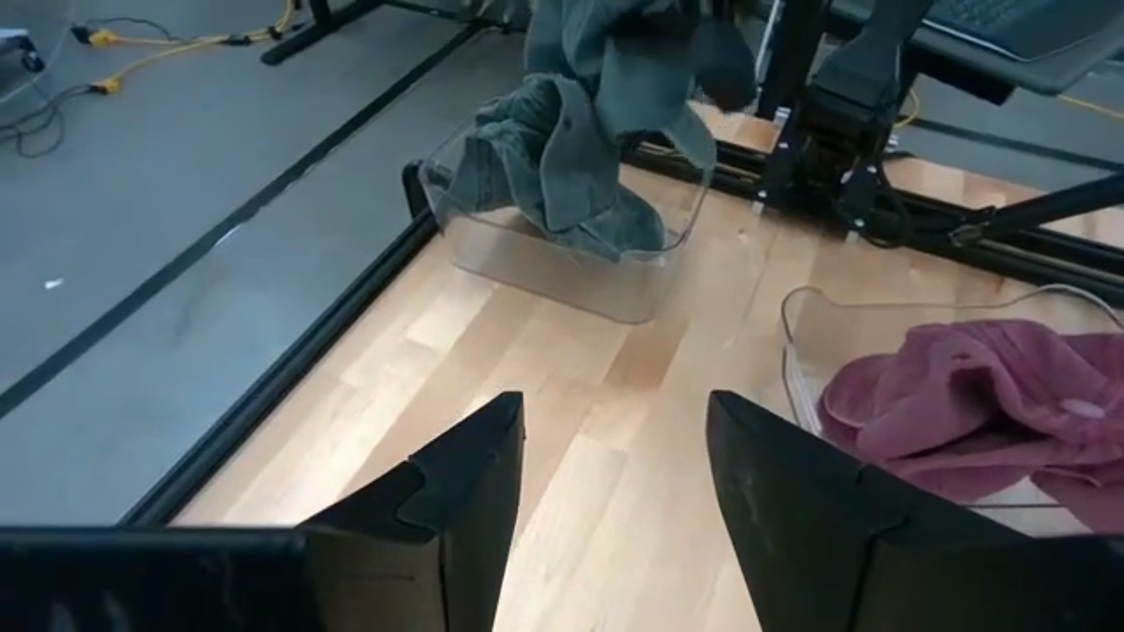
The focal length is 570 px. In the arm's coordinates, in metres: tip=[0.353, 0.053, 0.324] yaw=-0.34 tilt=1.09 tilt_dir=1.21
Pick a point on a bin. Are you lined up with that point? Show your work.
Bin: at (525, 255)
Spot straight below the gripper: below the image
Offset right in the image ≈ -0.041 m
Offset up in the image ≈ 0.346 m
Image right, in the arm's axes = (cos(yaw), sin(yaw)) = (cos(-0.34), sin(-0.34)) = (0.943, -0.333)
Image up, in the arm's axes = (-sin(yaw), cos(yaw)) = (0.333, 0.943)
Move = offset right × image right + offset up × image up = -0.041 × (0.943, -0.333) + 0.346 × (0.333, 0.943) = (0.077, 0.340) m
Target = tip + move = (0.353, 0.053) + (0.077, 0.340) = (0.430, 0.393) m
Distance to move = √(0.077² + 0.340²) = 0.349 m
Lined up (within 0.02 m)? 0.349 ≥ 0.02, so no
